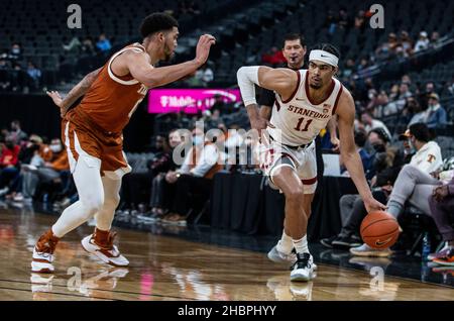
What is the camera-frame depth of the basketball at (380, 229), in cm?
666.0
